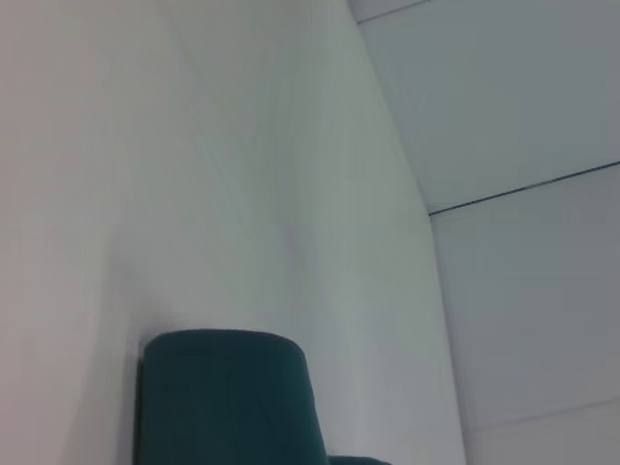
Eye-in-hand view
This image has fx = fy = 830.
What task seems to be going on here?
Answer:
No clear task can be made out, as only a dark teal shape and pale surfaces are in view.
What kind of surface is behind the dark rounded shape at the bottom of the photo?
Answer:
A plain pale surface
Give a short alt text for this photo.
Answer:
Dark teal shape against pale surfaces
Which would the camera see as farther away: pixel [323, 283] or the point at [226, 435]?
Answer:
pixel [323, 283]
Judging from the image, how far is the point at [226, 435] from pixel [162, 240]?
Answer:
10.2 cm
which one closer to camera, pixel [162, 240] or pixel [82, 252]?
Answer:
pixel [82, 252]
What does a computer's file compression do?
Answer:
It encodes data so that a file takes up less storage space.
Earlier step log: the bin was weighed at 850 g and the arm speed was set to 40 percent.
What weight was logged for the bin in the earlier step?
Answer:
850 g
Of pixel [475, 378] and pixel [153, 178], which lies nearer to the camera?
Answer:
pixel [153, 178]
